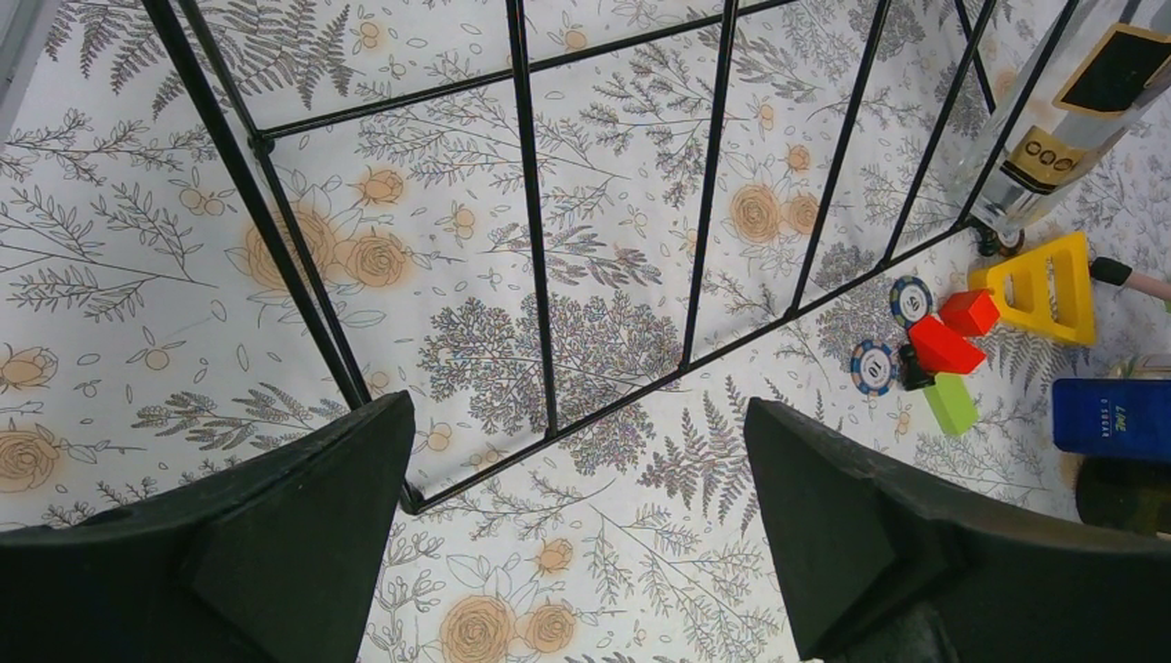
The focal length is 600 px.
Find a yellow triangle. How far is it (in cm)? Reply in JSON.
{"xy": [1022, 270], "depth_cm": 46.7}
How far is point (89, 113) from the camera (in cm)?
26.7
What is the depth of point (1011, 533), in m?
0.064
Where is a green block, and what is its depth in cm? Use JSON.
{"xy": [953, 408], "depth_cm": 43.0}
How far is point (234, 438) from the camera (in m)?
0.280
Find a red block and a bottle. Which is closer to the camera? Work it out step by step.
Red block: at (949, 355), depth ~ 41.6 cm
Bottle: at (1104, 79), depth ~ 34.2 cm
Comparison: 34.2 < 41.6
Closer to the camera: bottle
